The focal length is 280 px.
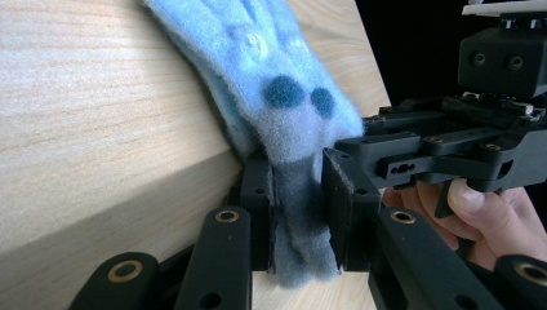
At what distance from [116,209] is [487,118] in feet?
0.563

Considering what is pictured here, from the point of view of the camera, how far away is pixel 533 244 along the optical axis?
0.501ft

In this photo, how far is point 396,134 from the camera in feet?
0.411

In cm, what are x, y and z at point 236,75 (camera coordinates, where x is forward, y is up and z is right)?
(8.1, 2.3, -1.1)

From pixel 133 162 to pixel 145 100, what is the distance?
0.019m

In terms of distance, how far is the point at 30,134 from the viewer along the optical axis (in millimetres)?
58

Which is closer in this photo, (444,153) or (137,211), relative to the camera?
(137,211)

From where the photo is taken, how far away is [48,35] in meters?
0.065

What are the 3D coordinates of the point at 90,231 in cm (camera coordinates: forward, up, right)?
(6.3, -1.7, -4.1)

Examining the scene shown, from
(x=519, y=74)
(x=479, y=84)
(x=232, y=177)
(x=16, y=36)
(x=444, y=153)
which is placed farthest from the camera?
(x=479, y=84)

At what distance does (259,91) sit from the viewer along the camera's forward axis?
0.273ft

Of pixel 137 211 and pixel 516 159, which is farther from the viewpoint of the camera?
pixel 516 159

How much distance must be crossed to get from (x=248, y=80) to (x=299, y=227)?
46 millimetres

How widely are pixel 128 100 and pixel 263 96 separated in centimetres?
3.8

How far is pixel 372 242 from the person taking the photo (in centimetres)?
6.7

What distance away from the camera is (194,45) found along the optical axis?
8.2cm

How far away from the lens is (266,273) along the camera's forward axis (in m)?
0.105

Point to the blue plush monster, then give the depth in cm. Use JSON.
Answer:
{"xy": [284, 97], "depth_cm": 8.4}
